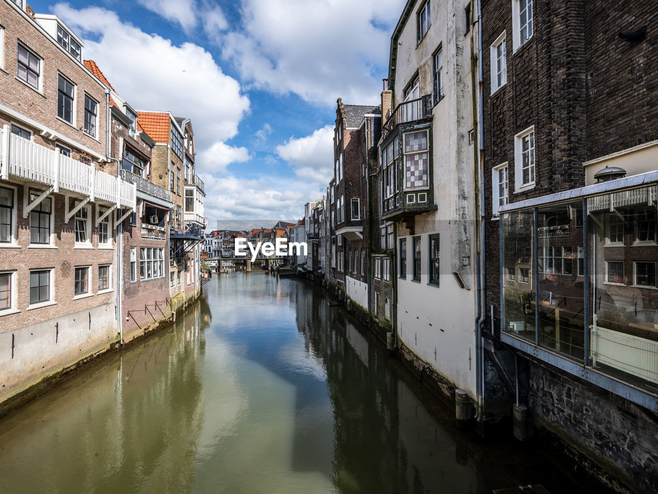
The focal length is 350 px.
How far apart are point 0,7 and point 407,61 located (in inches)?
534

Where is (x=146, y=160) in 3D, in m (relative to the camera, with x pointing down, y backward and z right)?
(-5.50, -21.93, -11.55)

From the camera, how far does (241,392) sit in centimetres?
1227

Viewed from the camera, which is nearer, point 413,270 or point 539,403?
point 539,403

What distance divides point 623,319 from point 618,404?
1.84m

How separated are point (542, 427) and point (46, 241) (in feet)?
51.9

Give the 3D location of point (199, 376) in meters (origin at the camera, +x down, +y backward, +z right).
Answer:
(5.20, -13.95, -5.20)

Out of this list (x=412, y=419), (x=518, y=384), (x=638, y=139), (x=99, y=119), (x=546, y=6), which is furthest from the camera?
(x=99, y=119)

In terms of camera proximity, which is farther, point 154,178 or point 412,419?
point 154,178

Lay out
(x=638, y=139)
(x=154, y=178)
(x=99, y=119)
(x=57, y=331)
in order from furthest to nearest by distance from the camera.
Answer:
(x=154, y=178), (x=99, y=119), (x=57, y=331), (x=638, y=139)

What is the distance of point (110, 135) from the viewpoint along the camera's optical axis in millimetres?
16352

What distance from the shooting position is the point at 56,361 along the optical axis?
11962 millimetres

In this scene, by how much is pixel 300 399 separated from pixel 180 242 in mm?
19825

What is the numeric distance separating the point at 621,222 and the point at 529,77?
4.17 metres

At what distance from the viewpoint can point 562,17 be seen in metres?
6.81

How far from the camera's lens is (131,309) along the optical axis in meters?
18.1

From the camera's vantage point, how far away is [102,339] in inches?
599

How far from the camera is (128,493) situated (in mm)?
7076

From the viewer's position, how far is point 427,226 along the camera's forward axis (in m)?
12.3

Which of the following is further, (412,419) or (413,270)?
(413,270)

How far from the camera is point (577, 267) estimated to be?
6096 mm

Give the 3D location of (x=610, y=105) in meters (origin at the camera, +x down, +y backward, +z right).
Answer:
(-2.52, -6.18, 5.02)

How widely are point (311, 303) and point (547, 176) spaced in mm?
28025
